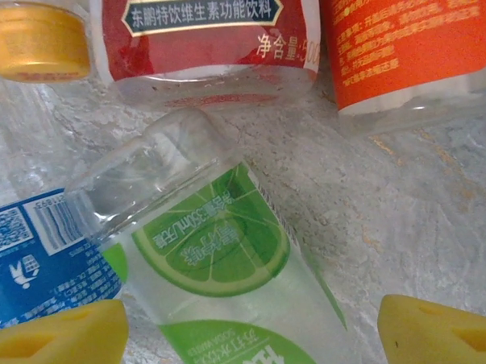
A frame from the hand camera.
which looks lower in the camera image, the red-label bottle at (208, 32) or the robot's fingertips the robot's fingertips
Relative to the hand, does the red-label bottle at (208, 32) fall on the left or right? left
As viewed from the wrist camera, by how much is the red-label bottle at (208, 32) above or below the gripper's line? up by 7.5 centimeters
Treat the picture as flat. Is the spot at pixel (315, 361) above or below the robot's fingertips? below
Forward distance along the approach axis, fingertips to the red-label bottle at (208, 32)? 1.4 centimeters
